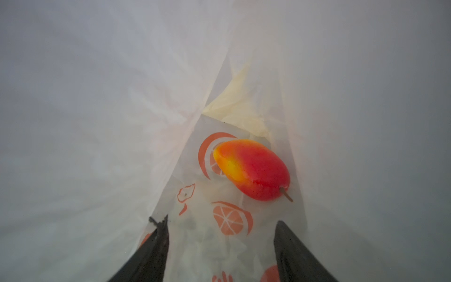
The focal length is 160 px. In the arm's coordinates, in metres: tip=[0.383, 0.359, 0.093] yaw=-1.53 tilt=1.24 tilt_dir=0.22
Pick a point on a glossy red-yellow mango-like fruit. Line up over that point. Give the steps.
Glossy red-yellow mango-like fruit: at (259, 183)
Going straight down, the gripper lands at: (259, 252)
Gap right in the picture ≈ 0.013 m
Gap up in the picture ≈ 0.054 m
Picture right, in the arm's axes = (cos(yaw), sin(yaw)) = (cos(-1.53), sin(-1.53)) = (0.041, -0.999)
Picture up, in the arm's axes = (-sin(yaw), cos(yaw)) = (0.999, 0.041)
Move = gap right · picture right + gap up · picture up = 0.013 · (0.041, -0.999) + 0.054 · (0.999, 0.041) = (0.054, -0.011) m
New position = tip + move = (0.383, 0.359) + (0.054, -0.011) = (0.437, 0.348) m
Length of the move = √(0.054² + (-0.011)²) = 0.055 m
Lined up already (within 0.02 m)? 0.055 ≥ 0.02, so no
